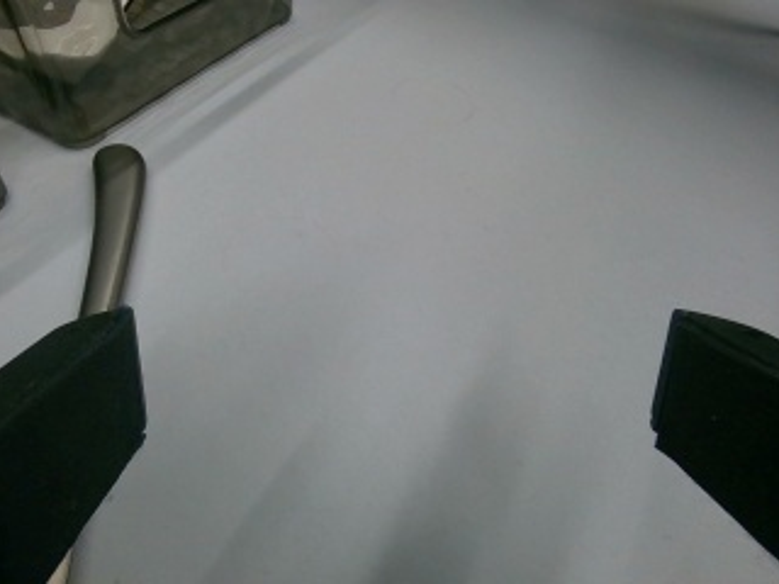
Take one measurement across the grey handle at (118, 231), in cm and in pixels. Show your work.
Real size ≈ 1.4 cm
Edges: (92, 230), (136, 233)
Size in pixels = √((136 − 92)² + (233 − 230)²) = 44 px
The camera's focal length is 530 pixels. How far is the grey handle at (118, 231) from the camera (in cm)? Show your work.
Depth = focal length × real size / size in pixels = 530 × 1.4 / 44 = 16.9 cm
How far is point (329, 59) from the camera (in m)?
0.263
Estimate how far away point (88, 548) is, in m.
0.122
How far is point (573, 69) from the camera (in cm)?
28.5
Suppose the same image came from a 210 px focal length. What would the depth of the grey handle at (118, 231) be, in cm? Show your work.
Depth = focal length × real size / size in pixels = 210 × 1.4 / 44 = 6.7 cm
